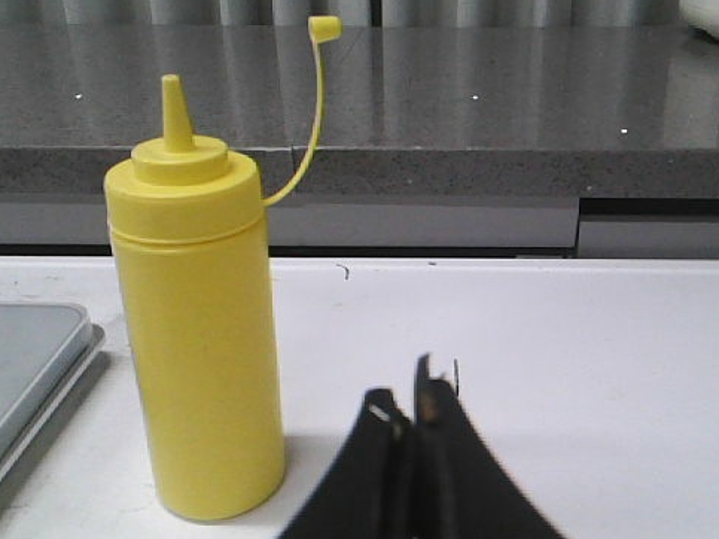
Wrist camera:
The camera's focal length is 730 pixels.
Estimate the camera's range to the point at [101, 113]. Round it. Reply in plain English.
The camera is 67 cm from the point at [101, 113].
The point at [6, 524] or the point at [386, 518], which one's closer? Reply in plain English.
The point at [386, 518] is nearer the lens.
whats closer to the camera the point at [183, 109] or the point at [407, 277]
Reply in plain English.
The point at [183, 109], I think.
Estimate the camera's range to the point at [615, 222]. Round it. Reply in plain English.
Its depth is about 59 cm.
